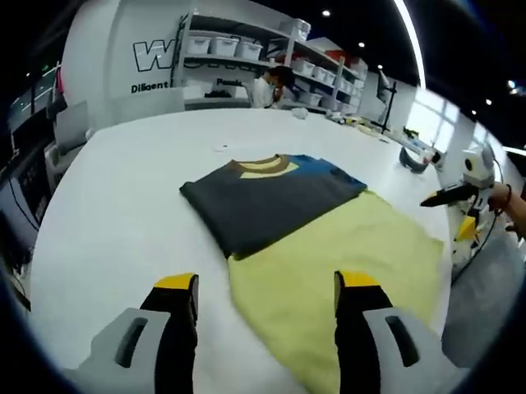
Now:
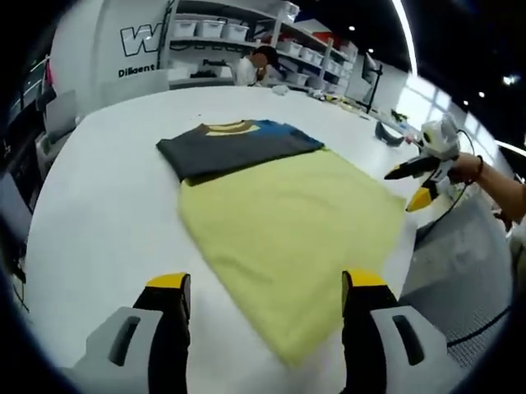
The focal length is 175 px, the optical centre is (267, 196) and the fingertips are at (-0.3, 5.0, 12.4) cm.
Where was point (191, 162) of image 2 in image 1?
[230, 222]
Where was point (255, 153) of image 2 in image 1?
[302, 205]
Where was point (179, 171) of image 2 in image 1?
[218, 235]
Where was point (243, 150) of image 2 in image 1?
[288, 201]
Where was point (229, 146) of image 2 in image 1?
[270, 194]
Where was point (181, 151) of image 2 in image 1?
[214, 203]
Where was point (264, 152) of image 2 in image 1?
[311, 203]
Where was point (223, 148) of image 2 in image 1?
[266, 199]
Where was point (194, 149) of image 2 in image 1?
[230, 200]
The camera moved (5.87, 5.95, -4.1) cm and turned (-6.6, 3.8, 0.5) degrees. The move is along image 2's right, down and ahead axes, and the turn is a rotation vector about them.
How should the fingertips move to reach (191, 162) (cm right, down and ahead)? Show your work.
In image 1: (230, 222)
Lens distortion: too large to triangulate
Depth ≈ 24.1 cm
Right of the camera ≈ -11.4 cm
Down from the camera ≈ -5.1 cm
Offset = (right, down, depth) - fingertips = (-11.4, -5.1, 24.1) - (-0.3, 5.0, 12.4) = (-11.1, -10.1, 11.7) cm
If I closed now, would that point be between the fingertips? no
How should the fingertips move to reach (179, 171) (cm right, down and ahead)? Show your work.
In image 1: (218, 235)
Lens distortion: too large to triangulate
Depth ≈ 22.1 cm
Right of the camera ≈ -12.3 cm
Down from the camera ≈ -3.6 cm
Offset = (right, down, depth) - fingertips = (-12.3, -3.6, 22.1) - (-0.3, 5.0, 12.4) = (-12.0, -8.6, 9.7) cm
If I closed now, would that point be between the fingertips? no
